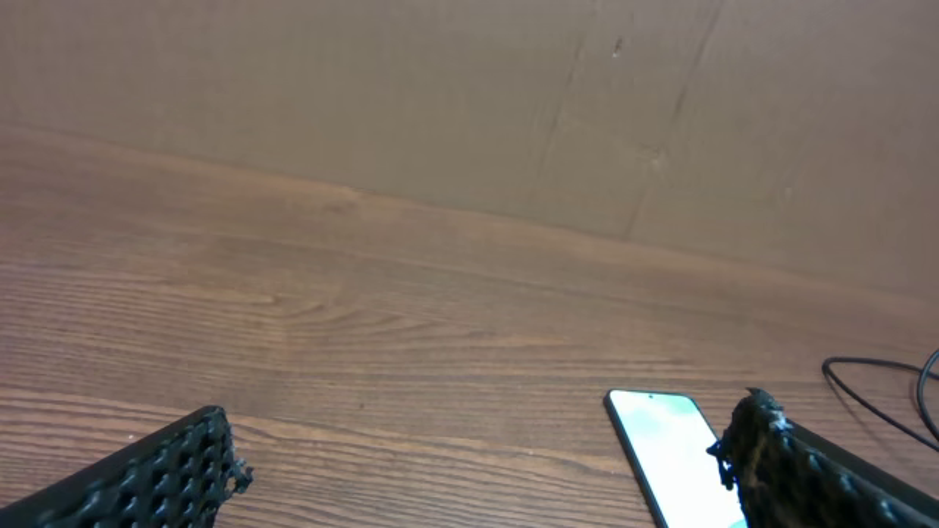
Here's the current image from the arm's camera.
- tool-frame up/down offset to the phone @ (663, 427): down 185 mm
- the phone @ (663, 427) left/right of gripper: right
